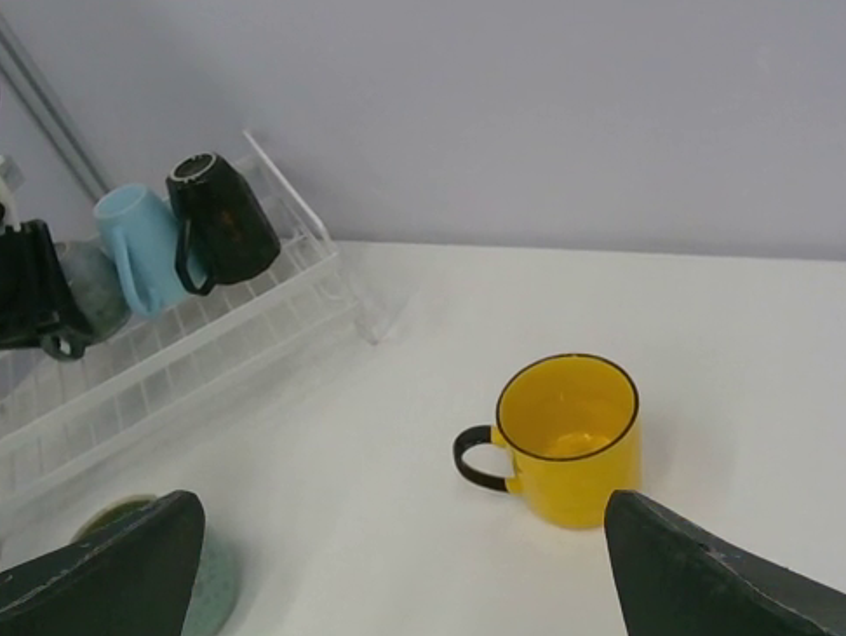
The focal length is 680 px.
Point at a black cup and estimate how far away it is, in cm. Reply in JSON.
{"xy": [228, 232], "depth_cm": 66.6}
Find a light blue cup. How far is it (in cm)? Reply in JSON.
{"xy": [138, 230], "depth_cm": 65.4}
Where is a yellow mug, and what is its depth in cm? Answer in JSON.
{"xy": [568, 413], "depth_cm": 48.3}
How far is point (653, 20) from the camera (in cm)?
48.6
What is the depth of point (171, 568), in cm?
13.0
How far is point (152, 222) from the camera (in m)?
0.661
